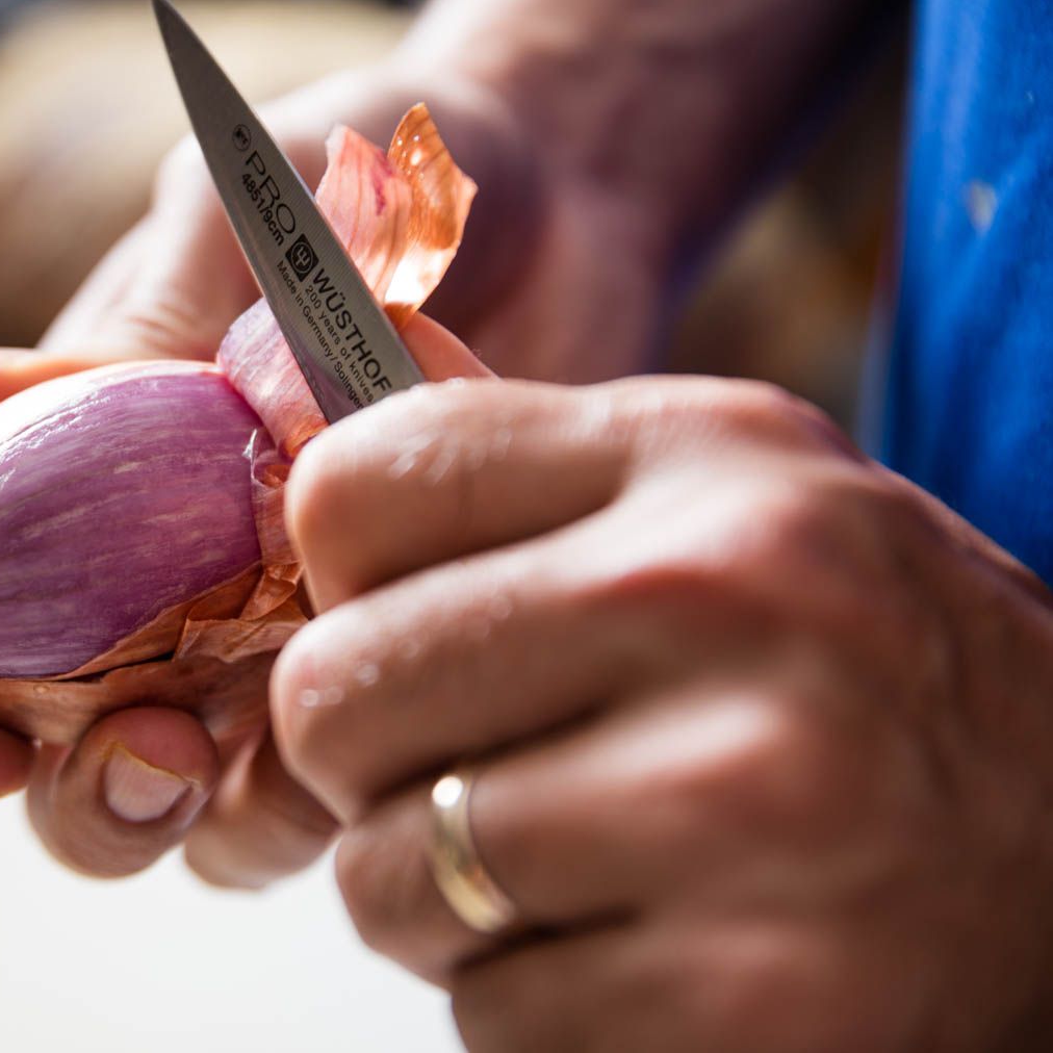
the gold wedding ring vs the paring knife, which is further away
the paring knife
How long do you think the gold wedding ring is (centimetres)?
2.1 cm
